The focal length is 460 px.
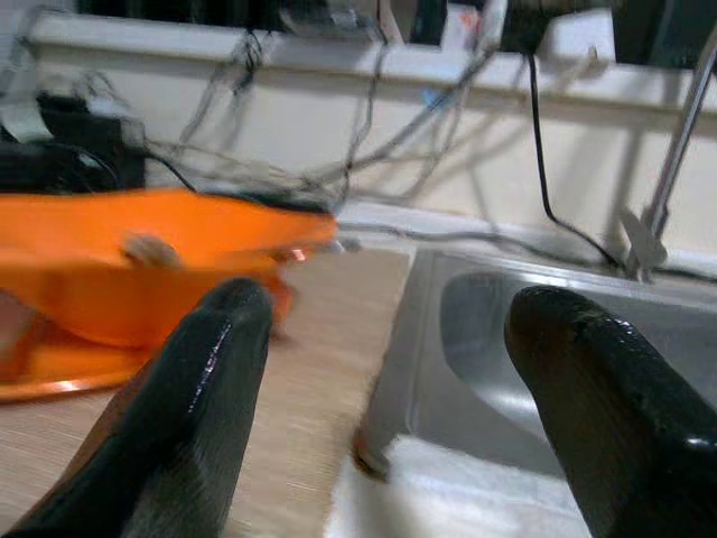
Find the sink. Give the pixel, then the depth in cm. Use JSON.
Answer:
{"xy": [473, 325], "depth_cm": 51.3}

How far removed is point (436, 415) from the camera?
209mm

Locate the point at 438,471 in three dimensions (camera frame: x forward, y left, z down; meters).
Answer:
(0.170, -0.030, 0.078)

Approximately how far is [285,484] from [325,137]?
20.88 inches

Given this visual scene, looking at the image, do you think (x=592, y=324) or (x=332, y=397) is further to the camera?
(x=332, y=397)

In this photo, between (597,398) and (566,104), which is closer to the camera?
(597,398)

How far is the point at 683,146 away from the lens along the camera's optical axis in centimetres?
49.4

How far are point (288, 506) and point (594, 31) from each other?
559 mm

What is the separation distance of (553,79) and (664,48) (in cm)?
19.4

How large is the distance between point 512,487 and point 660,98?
53.4 centimetres

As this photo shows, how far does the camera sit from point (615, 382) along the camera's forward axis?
66mm

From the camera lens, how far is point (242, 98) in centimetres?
63.6

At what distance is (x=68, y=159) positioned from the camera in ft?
1.743

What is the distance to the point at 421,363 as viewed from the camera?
0.853 ft

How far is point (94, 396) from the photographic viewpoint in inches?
7.41

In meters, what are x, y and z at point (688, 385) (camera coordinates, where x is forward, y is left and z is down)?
(0.064, -0.046, 0.017)

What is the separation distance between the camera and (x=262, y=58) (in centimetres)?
59.4

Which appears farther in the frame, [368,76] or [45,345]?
[368,76]
